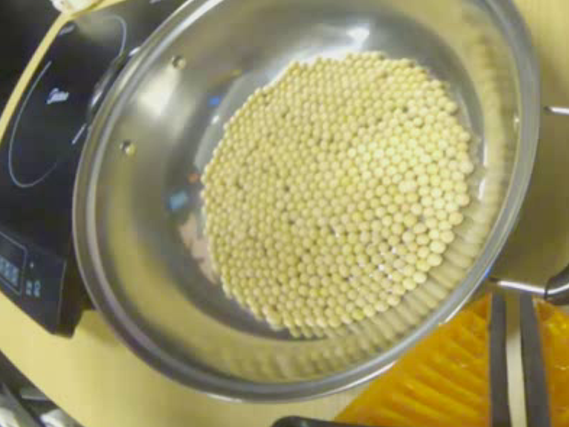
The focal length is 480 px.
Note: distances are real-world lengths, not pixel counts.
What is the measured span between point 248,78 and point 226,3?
6.2 centimetres

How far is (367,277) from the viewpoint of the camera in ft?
0.787

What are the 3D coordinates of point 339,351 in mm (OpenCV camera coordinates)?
(20, 74, 215)

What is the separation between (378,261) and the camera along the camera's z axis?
23.9cm

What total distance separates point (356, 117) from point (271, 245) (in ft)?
0.330

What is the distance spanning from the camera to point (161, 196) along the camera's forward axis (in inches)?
12.82

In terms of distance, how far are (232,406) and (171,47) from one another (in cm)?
26.2

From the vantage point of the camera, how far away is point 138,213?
31.6 centimetres

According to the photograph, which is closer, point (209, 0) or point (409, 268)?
point (409, 268)

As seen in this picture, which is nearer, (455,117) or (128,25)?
(455,117)

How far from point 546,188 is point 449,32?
107mm

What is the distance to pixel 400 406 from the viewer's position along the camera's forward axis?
0.097 m

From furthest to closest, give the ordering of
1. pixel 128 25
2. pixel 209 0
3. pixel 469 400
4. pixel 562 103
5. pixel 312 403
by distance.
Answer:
pixel 128 25 > pixel 209 0 > pixel 312 403 > pixel 562 103 > pixel 469 400

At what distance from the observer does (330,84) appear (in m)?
0.288

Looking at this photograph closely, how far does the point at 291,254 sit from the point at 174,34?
18.4cm

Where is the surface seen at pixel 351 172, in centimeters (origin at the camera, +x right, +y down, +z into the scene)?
(3.9, -2.6, 26.4)

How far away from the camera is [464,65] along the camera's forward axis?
0.710ft

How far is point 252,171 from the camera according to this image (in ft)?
1.003

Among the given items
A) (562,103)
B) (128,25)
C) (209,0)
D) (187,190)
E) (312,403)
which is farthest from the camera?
(128,25)

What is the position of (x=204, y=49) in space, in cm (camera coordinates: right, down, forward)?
(-6.4, -12.2, 31.2)

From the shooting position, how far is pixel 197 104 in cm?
33.0

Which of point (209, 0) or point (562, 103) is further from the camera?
point (209, 0)

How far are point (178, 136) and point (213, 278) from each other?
0.114 meters
